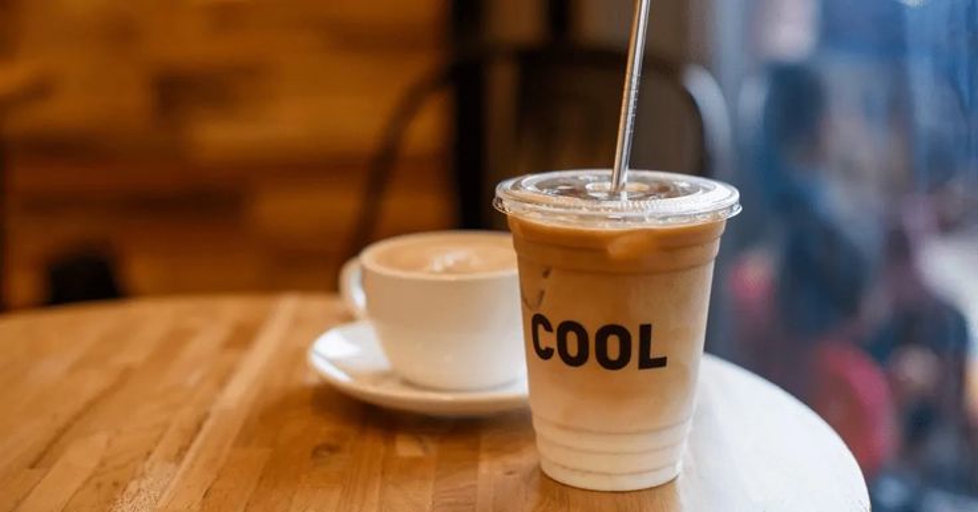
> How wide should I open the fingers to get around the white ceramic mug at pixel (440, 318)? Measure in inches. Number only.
3.9
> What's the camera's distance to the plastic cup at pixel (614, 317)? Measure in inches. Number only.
29.7
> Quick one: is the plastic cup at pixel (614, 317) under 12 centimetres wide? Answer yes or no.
yes
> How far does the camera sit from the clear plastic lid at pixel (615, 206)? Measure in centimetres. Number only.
74.8
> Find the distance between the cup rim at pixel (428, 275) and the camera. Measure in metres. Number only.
0.856
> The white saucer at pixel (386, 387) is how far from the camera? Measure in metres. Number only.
0.881
